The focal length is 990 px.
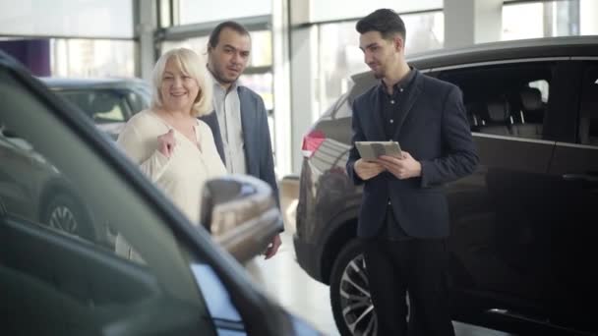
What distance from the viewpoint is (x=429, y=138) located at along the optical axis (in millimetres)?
3545

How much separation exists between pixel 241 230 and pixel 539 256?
2459 mm

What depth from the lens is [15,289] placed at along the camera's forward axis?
5.29 ft

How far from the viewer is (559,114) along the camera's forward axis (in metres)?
4.16

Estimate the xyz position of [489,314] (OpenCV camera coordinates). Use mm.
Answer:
(819, 633, 4258)

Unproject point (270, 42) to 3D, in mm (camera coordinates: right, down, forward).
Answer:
(-309, -1383, 10906)

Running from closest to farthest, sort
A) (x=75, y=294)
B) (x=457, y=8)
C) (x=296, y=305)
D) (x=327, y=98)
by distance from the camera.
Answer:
(x=75, y=294) < (x=296, y=305) < (x=457, y=8) < (x=327, y=98)

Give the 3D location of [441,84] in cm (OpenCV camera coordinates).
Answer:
(51, -30, 357)

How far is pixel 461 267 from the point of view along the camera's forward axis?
429 centimetres

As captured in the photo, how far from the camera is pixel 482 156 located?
4277 mm

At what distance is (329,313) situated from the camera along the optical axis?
227 inches

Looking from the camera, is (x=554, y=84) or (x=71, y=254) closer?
(x=71, y=254)

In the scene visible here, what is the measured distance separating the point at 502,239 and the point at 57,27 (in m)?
10.4

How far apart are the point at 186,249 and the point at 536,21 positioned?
695 centimetres

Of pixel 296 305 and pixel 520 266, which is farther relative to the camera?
pixel 296 305

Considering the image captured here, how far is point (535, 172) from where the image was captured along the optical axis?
410 cm

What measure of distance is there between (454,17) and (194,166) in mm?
5331

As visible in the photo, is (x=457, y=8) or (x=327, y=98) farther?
(x=327, y=98)

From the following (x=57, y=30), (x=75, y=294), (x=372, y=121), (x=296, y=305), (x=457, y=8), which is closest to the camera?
(x=75, y=294)

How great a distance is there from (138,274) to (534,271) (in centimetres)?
272

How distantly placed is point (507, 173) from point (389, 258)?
2.67 feet

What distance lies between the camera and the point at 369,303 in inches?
183

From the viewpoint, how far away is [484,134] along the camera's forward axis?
4.36 m
